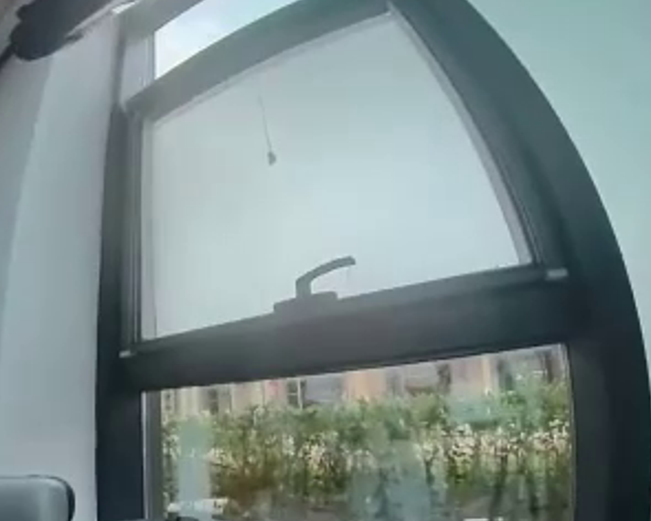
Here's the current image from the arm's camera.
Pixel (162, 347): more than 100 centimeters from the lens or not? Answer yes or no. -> No.
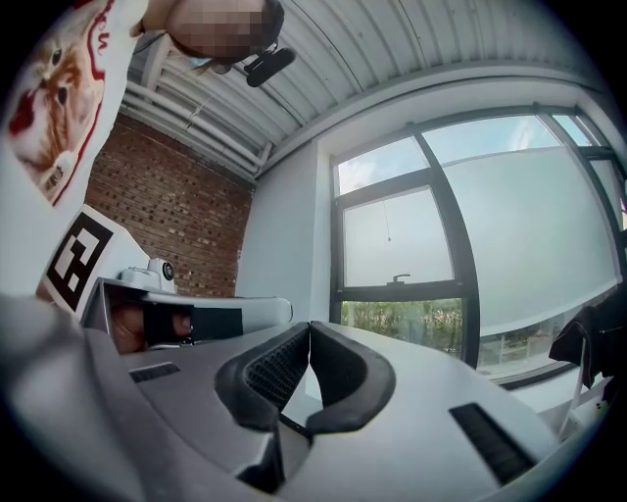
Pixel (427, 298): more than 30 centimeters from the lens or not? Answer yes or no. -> Yes.
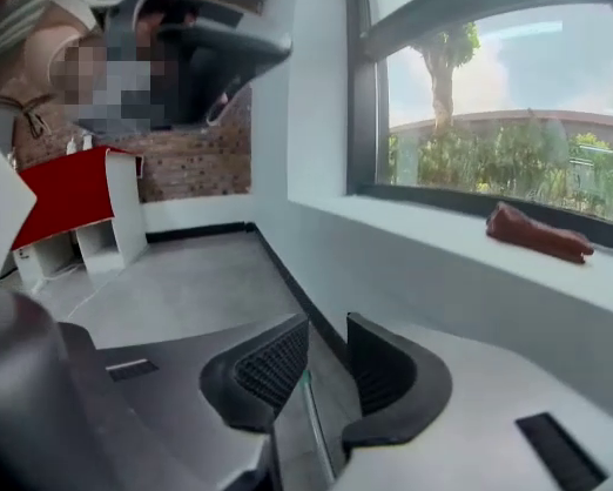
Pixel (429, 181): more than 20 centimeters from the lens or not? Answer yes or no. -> Yes.
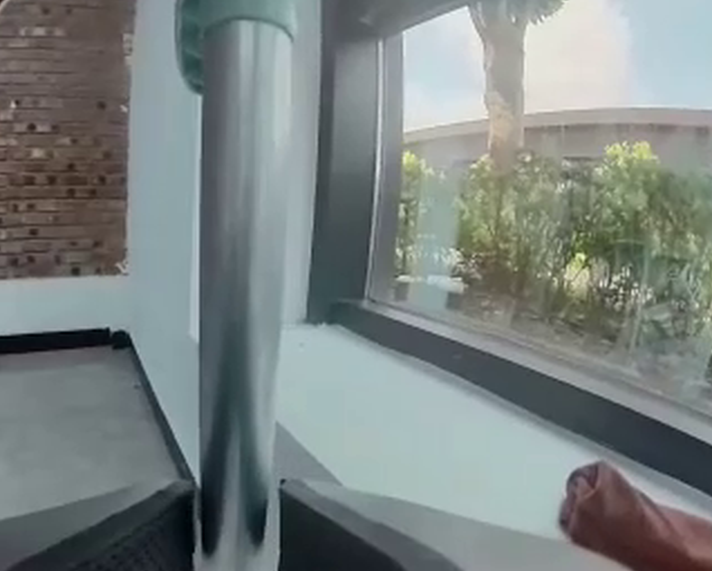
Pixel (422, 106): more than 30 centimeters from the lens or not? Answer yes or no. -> Yes.
